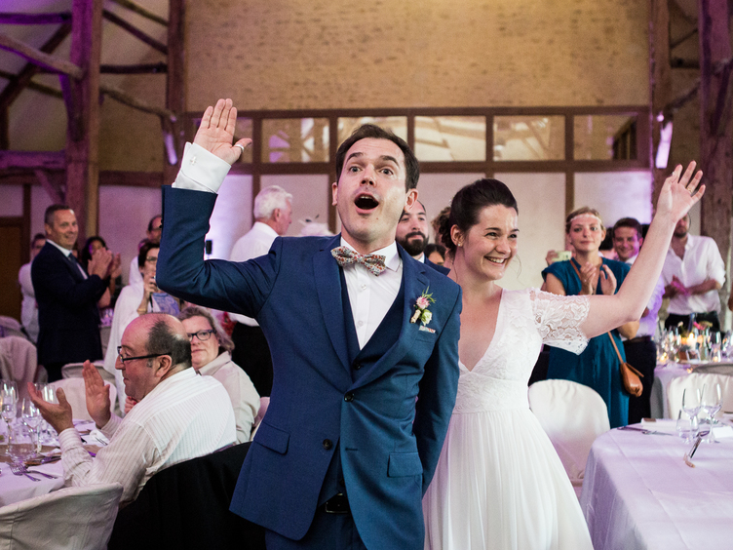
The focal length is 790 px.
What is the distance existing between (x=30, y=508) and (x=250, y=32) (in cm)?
1103

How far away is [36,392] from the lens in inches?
112

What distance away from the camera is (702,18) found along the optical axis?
8.53 meters

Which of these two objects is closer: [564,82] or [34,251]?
[34,251]

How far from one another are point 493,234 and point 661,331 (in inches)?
182

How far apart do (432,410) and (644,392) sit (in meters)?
3.39

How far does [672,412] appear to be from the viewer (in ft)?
11.8

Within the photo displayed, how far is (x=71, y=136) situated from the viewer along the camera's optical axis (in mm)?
8947

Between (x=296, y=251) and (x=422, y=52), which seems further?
(x=422, y=52)

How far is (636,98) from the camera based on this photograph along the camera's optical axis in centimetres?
1145

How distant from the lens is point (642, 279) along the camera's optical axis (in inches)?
81.6

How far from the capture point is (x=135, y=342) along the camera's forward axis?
2551mm

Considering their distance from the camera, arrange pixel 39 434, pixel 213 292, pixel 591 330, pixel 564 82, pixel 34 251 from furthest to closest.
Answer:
pixel 564 82, pixel 34 251, pixel 39 434, pixel 591 330, pixel 213 292

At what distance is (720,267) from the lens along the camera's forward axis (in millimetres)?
6177

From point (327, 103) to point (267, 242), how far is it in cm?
744

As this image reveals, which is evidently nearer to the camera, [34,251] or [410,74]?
[34,251]

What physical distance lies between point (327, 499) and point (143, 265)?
346 cm

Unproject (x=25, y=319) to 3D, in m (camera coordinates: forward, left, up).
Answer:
(7.15, 3.03, -0.40)

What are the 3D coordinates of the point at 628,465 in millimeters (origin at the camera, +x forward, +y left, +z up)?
(2430, -809, -589)

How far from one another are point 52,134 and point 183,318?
10.2m

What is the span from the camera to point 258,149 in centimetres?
1136

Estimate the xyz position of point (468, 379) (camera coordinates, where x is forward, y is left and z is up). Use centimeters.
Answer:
(219, -28, -29)

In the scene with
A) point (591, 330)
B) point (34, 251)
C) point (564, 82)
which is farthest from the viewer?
point (564, 82)
